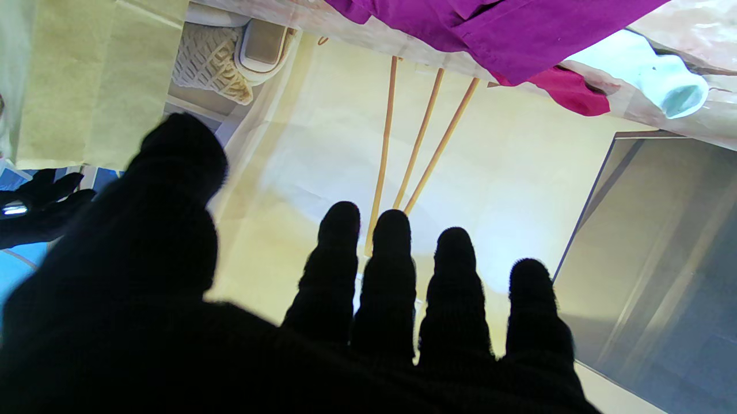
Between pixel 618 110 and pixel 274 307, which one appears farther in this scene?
pixel 274 307

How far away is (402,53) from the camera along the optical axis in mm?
560

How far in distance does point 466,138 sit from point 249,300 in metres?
0.534

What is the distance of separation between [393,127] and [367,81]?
0.111 meters

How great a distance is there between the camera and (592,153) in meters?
0.493

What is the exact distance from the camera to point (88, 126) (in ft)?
0.933

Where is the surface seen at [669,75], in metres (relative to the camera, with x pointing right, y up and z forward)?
(0.251, 0.107, 0.259)

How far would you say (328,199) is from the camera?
0.646 metres

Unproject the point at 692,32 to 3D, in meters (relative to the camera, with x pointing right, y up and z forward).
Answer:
(0.224, 0.119, 0.213)

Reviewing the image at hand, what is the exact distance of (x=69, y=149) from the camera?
27.8 centimetres

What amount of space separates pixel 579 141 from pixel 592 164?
4.2cm

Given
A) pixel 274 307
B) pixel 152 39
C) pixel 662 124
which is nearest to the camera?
pixel 152 39

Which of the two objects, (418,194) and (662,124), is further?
(418,194)

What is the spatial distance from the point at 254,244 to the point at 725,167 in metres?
0.775

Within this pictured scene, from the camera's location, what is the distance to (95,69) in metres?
0.271

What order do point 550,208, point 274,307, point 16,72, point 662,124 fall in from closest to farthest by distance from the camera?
point 16,72 < point 662,124 < point 550,208 < point 274,307

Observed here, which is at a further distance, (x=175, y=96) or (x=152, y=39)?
(x=175, y=96)

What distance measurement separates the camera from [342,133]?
650mm

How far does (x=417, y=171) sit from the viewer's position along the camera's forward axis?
0.611m

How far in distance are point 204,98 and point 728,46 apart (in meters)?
0.772

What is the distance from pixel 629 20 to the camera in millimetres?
202

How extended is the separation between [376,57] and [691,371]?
73.5 cm

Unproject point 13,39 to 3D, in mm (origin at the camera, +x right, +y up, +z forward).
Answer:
(-282, 128, 240)
